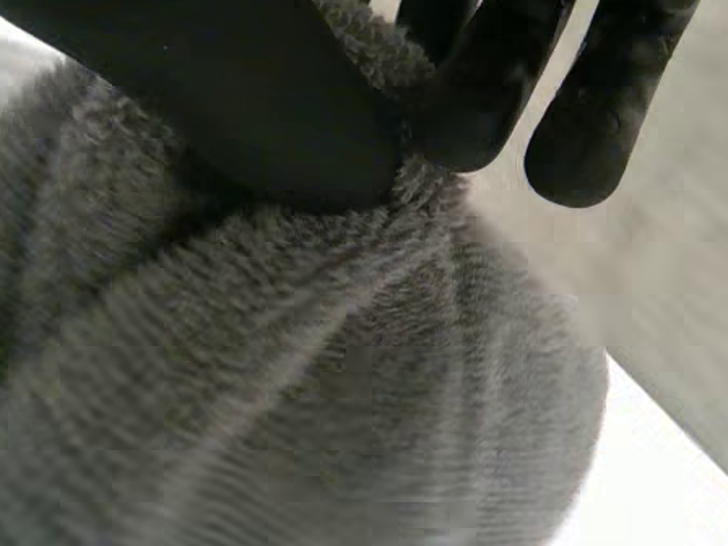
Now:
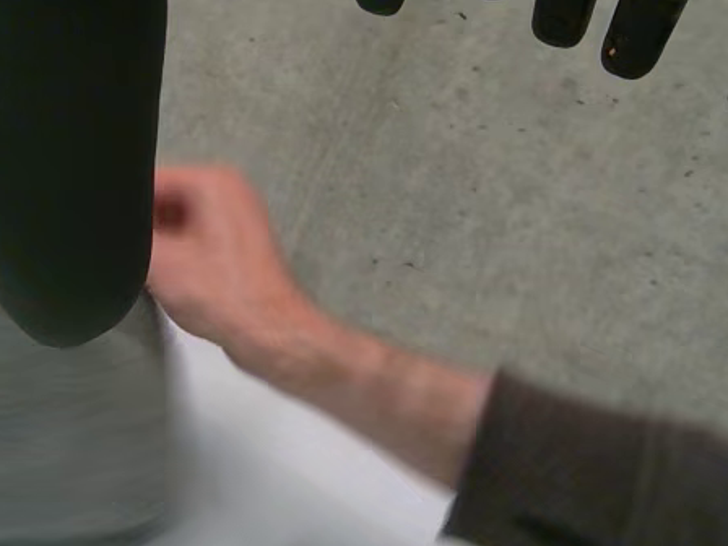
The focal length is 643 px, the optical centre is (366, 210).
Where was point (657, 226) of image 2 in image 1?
out of view
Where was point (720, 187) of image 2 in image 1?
out of view
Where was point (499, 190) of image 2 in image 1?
out of view
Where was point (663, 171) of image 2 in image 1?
out of view
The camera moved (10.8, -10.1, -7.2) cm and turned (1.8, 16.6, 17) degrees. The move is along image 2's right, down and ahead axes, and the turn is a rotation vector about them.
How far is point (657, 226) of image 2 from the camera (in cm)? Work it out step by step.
In image 1: out of view, so can't triangulate
Depth by eye ≈ 60.8 cm
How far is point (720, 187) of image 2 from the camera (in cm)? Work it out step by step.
In image 1: out of view, so can't triangulate
Depth by eye ≈ 59.0 cm
